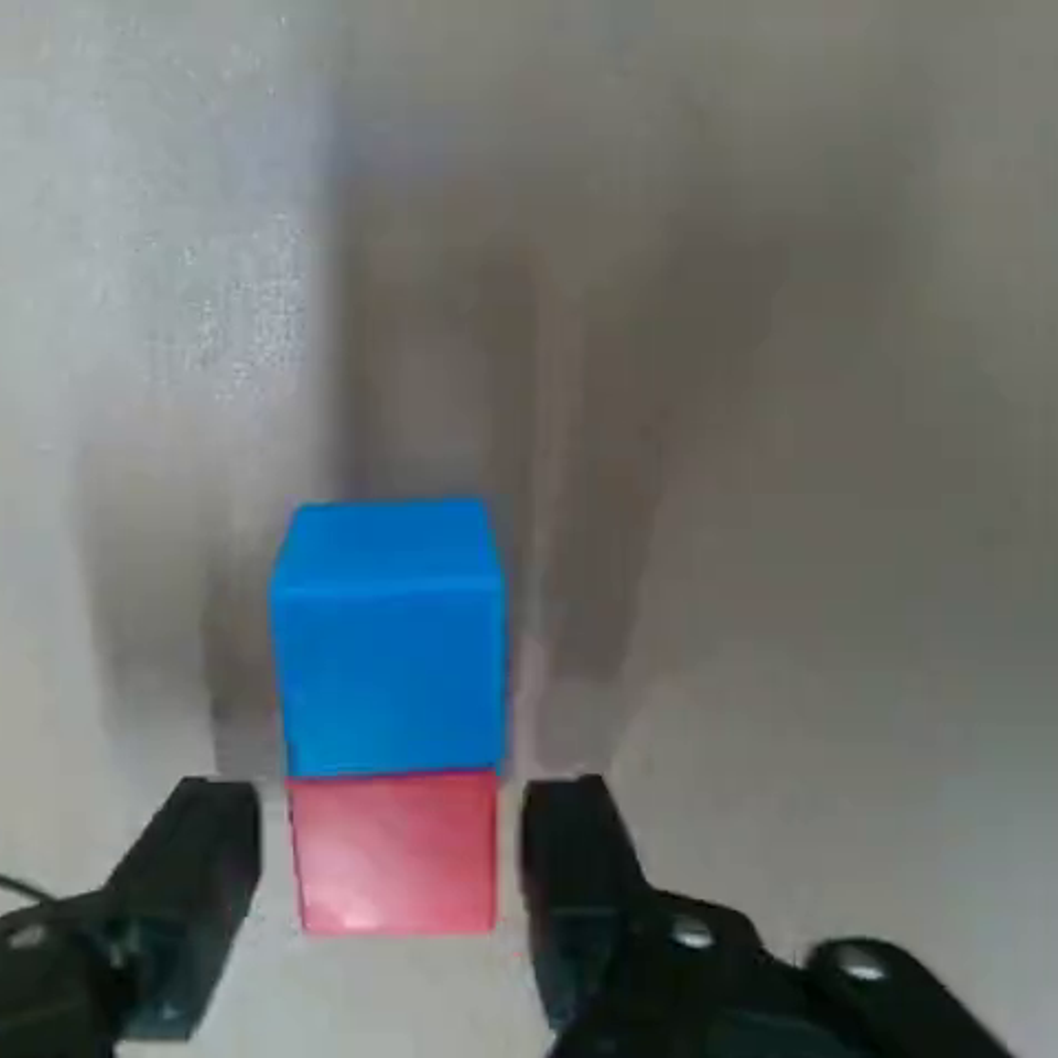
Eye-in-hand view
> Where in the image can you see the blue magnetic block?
(389, 635)
